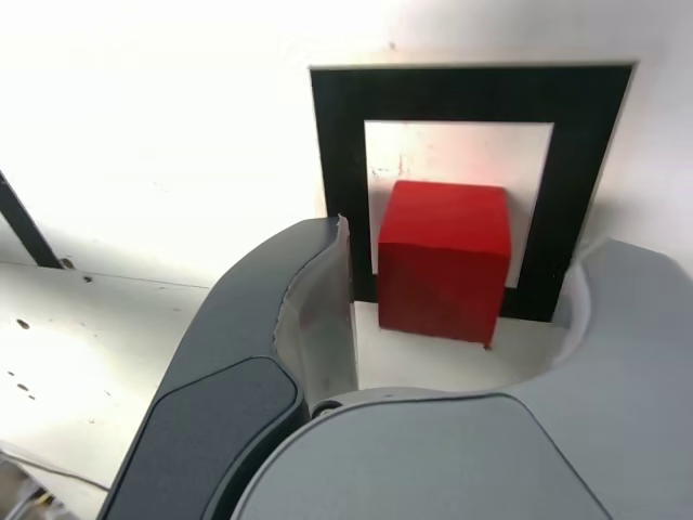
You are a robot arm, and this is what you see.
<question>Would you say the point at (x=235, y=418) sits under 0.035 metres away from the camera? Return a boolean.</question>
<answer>false</answer>
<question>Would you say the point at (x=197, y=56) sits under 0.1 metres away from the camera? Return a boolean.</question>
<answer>false</answer>
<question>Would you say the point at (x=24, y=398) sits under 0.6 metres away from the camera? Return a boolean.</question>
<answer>true</answer>
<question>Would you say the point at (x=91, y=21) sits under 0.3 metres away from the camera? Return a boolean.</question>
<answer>true</answer>
